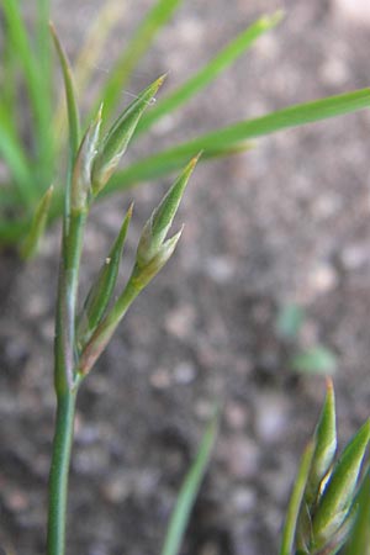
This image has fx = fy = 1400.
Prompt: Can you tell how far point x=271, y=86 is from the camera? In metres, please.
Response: 0.17 metres.

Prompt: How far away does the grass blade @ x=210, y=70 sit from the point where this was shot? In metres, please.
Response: That's 0.13 metres.

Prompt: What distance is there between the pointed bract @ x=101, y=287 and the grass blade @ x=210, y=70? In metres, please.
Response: About 0.05 metres, straight-line.

